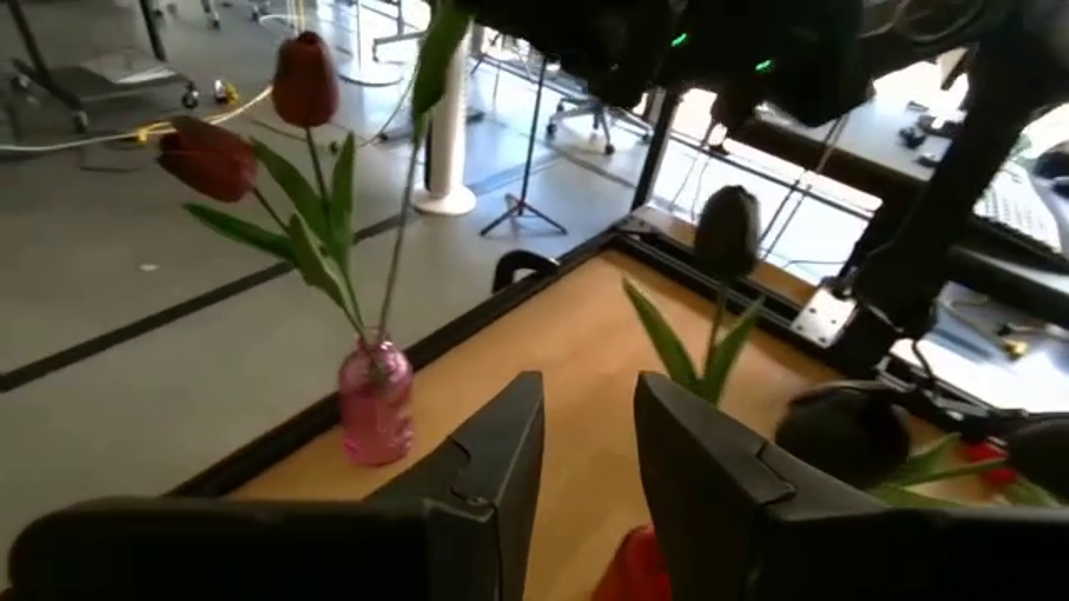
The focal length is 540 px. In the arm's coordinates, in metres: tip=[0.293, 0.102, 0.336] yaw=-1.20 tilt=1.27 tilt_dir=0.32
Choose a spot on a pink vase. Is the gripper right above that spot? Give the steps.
Pink vase: pixel (376, 401)
Where the gripper would land: below the image
Offset right in the image: about -0.099 m
Offset up in the image: about 0.223 m
Image right, in the arm's axes = (cos(yaw), sin(yaw)) = (cos(-1.20), sin(-1.20)) = (0.362, -0.932)
Image up, in the arm's axes = (-sin(yaw), cos(yaw)) = (0.932, 0.362)
Move = offset right * image right + offset up * image up = -0.099 * (0.362, -0.932) + 0.223 * (0.932, 0.362) = (0.172, 0.173) m
Goal = tip + move = (0.293, 0.102) + (0.172, 0.173) = (0.465, 0.275) m
Length of the move = sqrt(0.172^2 + 0.173^2) = 0.244 m
Lined up (within 0.02 m)? 0.244 >= 0.02, so no
